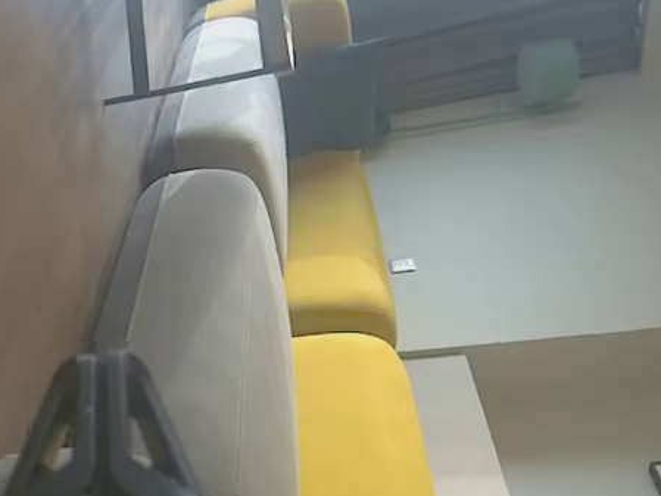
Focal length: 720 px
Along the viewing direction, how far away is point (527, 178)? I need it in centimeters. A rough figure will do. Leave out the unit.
335

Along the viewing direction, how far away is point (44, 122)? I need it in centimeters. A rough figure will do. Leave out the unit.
126

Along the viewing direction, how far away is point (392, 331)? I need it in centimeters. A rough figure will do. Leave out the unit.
221

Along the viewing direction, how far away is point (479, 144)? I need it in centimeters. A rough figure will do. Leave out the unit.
361

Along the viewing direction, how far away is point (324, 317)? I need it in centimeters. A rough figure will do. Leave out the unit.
211

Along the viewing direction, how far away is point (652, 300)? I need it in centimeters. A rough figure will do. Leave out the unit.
270

